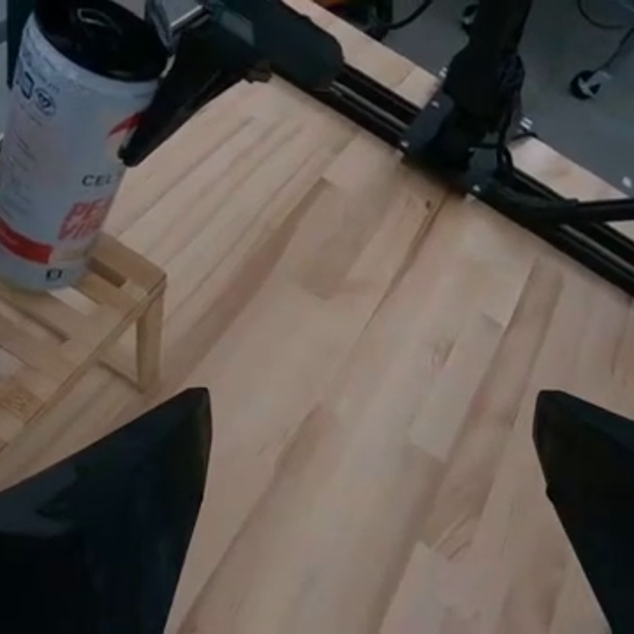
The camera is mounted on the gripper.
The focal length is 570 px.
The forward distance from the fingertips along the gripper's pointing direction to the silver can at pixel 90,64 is 6.1 in.
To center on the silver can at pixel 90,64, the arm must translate left.
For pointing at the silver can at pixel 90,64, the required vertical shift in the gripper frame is up.
